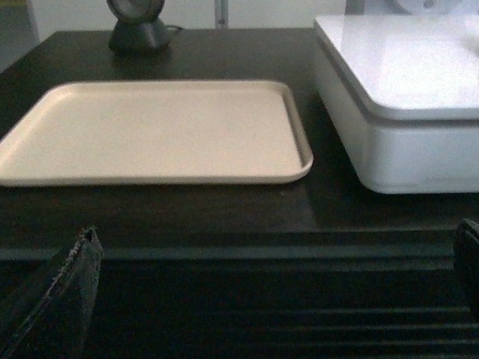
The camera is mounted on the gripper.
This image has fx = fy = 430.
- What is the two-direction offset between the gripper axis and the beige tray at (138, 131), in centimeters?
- It's 11.4 cm to the left and 15.1 cm down.
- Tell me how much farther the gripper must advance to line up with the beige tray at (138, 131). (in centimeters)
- It's 34.0 cm.
